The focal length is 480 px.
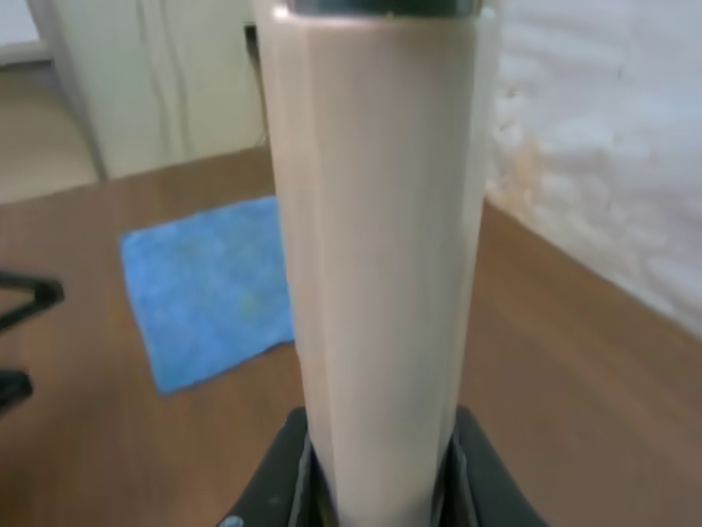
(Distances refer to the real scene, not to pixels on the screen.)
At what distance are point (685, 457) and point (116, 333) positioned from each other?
554 mm

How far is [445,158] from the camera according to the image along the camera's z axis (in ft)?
0.17

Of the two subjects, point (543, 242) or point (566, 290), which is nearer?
point (566, 290)

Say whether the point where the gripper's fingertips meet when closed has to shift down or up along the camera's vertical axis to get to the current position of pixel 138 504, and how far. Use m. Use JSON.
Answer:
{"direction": "down", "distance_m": 0.155}

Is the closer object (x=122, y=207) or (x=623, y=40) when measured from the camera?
(x=623, y=40)

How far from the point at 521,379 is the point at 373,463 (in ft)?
1.35

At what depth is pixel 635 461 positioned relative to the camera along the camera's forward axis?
37.2 centimetres

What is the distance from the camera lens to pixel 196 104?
5.306 feet

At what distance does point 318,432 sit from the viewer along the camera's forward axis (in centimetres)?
8.0

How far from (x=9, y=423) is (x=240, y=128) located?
1440 mm

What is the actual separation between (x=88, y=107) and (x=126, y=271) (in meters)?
1.04

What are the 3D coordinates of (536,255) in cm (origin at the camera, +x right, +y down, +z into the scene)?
(23.6, -1.0, 59.7)

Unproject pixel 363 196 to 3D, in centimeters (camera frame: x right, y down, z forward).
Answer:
(0.1, -0.8, 5.4)

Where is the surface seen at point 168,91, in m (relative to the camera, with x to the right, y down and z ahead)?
(-0.573, -0.544, 1.550)

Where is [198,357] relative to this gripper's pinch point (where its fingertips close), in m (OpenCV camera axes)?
(-0.159, 0.064, 0.391)

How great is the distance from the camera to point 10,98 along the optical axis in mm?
1298

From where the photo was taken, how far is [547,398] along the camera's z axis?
0.42 metres

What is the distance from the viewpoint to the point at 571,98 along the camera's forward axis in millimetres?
535

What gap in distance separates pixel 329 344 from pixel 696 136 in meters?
0.50

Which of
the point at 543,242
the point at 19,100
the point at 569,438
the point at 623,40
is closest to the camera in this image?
the point at 569,438

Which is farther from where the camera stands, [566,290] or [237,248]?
[237,248]

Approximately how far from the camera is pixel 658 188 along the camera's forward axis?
18.55 inches

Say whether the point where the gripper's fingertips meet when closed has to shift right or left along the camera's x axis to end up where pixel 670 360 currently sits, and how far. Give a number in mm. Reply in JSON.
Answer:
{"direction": "right", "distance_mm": 307}

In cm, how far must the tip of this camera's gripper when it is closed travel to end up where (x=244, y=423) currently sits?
36.1

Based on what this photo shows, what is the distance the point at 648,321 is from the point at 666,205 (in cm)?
12.3

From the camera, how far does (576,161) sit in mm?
552

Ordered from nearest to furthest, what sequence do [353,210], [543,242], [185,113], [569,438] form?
[353,210] < [569,438] < [543,242] < [185,113]
